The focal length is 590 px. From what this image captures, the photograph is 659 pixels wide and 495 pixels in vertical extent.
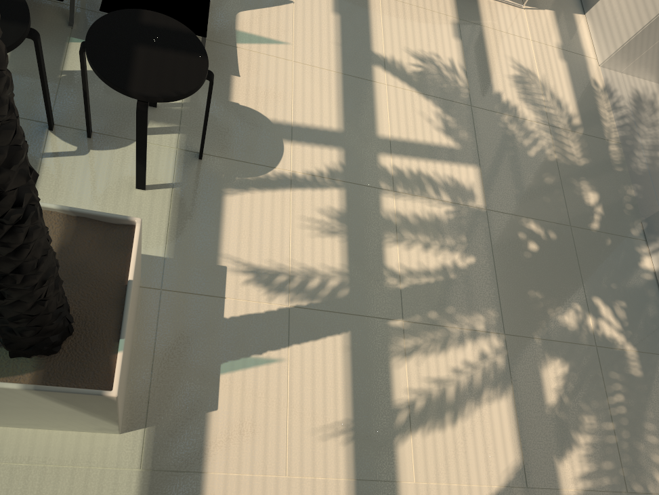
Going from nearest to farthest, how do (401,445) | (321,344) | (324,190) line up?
(401,445) < (321,344) < (324,190)

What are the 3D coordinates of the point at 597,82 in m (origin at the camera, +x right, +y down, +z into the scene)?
(2.74, -1.66, 6.42)

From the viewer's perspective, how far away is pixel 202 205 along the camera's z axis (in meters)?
4.16

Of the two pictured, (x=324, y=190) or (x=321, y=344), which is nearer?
(x=321, y=344)

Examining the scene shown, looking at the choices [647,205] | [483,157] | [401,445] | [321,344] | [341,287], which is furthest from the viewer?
[647,205]

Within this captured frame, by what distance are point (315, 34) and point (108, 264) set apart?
10.5 feet

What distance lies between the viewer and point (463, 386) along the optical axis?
13.1 feet

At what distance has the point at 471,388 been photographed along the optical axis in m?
4.00

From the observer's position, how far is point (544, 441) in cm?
393

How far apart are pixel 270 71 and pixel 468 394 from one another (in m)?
2.98

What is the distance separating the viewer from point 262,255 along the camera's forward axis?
4079mm

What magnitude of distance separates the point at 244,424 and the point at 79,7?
11.1ft

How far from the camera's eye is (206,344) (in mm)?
3608

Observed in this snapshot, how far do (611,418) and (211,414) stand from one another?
2.93m

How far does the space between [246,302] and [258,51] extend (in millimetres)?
2286

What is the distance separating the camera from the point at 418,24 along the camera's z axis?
5984mm

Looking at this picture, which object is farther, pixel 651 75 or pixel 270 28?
pixel 651 75

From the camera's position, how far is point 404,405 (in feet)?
12.4

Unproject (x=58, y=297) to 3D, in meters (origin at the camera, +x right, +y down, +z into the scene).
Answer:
(-1.14, 0.21, 2.49)

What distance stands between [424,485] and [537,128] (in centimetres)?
363

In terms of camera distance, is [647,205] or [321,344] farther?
[647,205]

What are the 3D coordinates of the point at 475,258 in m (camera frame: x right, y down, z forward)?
(1.14, 0.09, 4.65)

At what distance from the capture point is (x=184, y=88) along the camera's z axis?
361cm
